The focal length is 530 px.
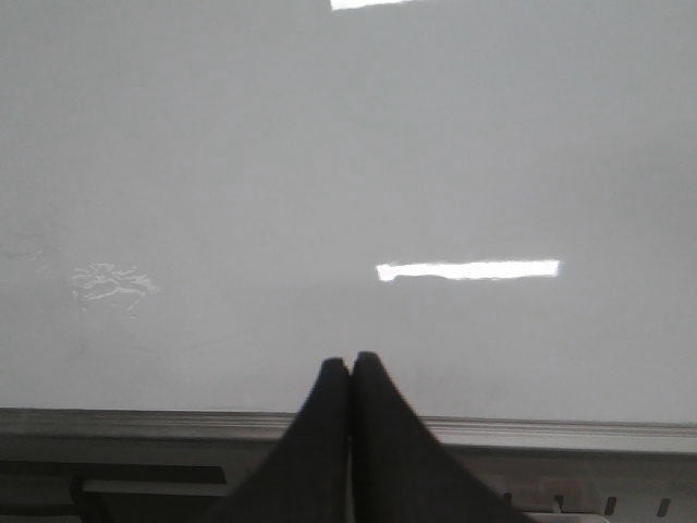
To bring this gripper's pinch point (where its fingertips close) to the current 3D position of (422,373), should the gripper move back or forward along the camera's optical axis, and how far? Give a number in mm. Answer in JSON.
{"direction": "forward", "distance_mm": 234}

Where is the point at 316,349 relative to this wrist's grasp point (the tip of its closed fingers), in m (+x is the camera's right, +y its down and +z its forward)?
(-0.025, 0.035, 0.244)

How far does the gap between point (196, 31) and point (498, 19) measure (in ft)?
0.676

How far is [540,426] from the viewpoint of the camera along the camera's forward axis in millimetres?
339

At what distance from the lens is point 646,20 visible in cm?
33.5

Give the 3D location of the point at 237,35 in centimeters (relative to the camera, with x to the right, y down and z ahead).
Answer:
(-8.0, -14.9, 37.3)

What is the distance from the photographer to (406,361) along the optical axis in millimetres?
353

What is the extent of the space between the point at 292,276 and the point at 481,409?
15.2cm

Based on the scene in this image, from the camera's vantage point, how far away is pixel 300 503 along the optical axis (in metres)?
0.064

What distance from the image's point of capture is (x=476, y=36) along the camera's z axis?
0.350m

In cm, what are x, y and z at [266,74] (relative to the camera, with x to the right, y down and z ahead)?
(-6.0, -12.1, 37.0)

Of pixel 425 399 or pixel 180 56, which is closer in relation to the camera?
pixel 425 399

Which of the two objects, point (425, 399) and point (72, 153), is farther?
point (72, 153)

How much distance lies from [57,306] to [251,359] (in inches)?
5.87

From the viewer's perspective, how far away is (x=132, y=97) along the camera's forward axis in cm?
38.4

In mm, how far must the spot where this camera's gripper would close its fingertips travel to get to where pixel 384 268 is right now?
241

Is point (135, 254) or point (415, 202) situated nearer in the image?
point (415, 202)

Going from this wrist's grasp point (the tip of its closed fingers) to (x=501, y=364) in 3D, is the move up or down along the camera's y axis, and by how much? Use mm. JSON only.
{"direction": "down", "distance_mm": 42}

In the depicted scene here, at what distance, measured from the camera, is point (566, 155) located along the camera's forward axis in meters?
0.342

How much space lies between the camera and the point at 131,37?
0.385 meters

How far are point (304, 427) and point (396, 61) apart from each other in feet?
1.036

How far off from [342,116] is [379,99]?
0.089 feet

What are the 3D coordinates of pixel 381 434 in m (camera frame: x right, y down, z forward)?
(0.004, 0.028, 0.082)

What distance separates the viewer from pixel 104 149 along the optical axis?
0.387m

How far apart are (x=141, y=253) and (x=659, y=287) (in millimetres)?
344
